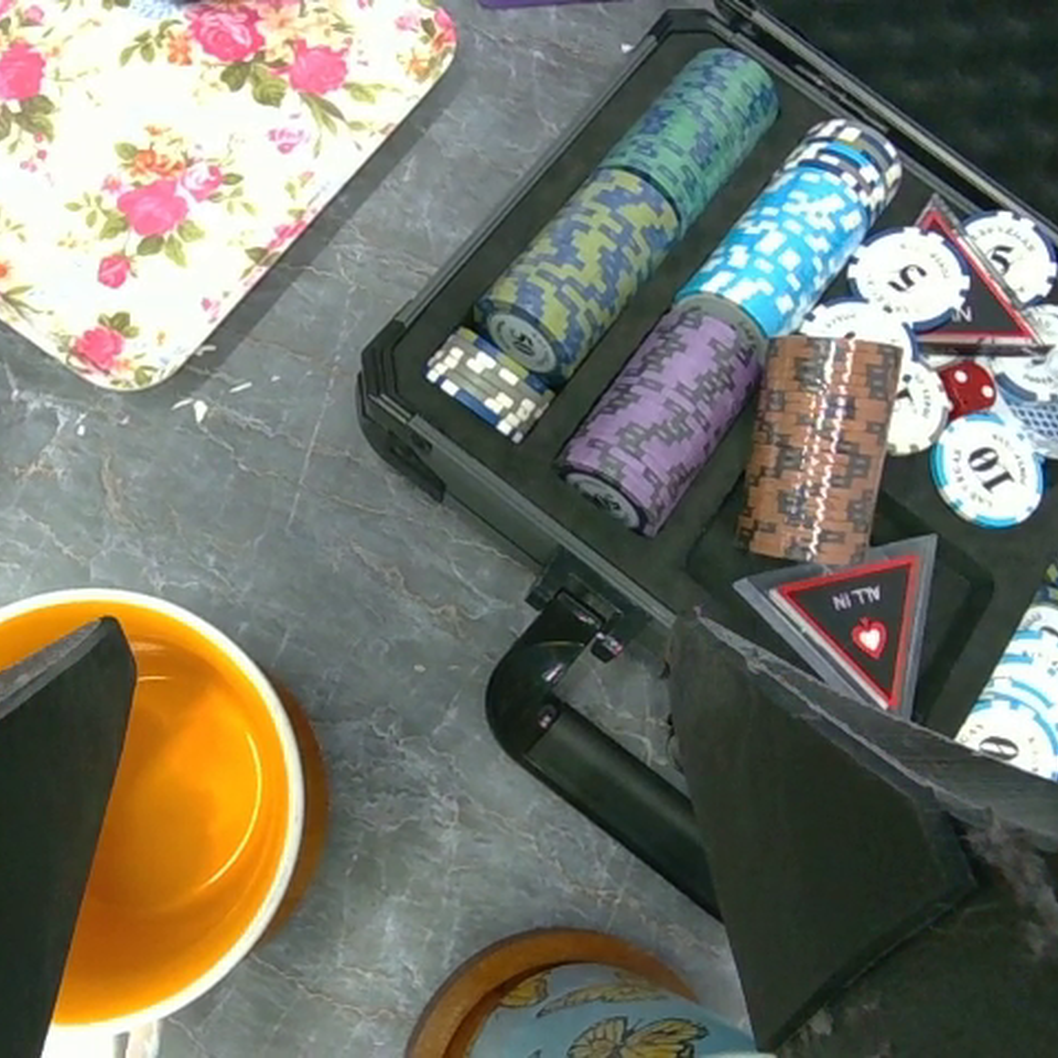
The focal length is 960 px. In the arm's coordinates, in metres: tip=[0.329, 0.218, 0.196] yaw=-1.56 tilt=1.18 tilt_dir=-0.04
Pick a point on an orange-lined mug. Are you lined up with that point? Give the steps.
Orange-lined mug: at (208, 803)
Spot straight below the gripper: (326, 733)
Error right in the picture ≈ -0.038 m
Error up in the picture ≈ -0.024 m
Picture right, in the arm's axes = (cos(yaw), sin(yaw)) = (cos(-1.56), sin(-1.56)) = (0.011, -1.000)
Picture up, in the arm's axes = (-sin(yaw), cos(yaw)) = (1.000, 0.011)
Move = error right * picture right + error up * picture up = -0.038 * (0.011, -1.000) + (-0.024) * (1.000, 0.011) = (-0.024, 0.038) m
Goal = tip + move = (0.329, 0.218) + (-0.024, 0.038) = (0.305, 0.256) m
Length of the move = sqrt((-0.024)^2 + 0.038^2) = 0.045 m
Lined up (within 0.02 m)? 0.045 >= 0.02, so no
